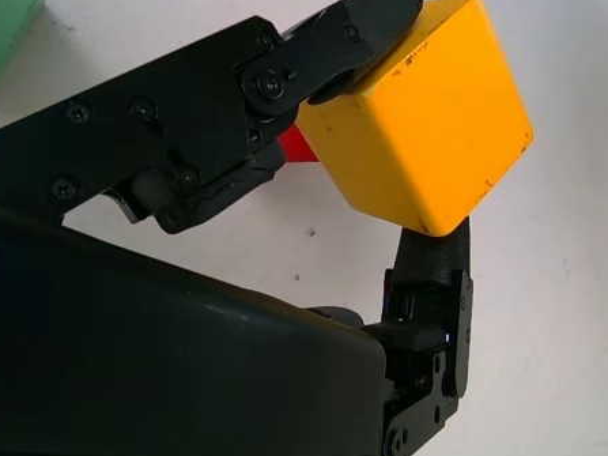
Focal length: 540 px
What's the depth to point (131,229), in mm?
255 mm.
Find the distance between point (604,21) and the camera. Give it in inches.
13.3 in.
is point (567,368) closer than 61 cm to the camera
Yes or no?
Yes.
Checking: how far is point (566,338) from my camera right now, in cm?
41.9 cm.
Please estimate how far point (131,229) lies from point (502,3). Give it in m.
0.240 m.
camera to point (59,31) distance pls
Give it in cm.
21.6 cm.
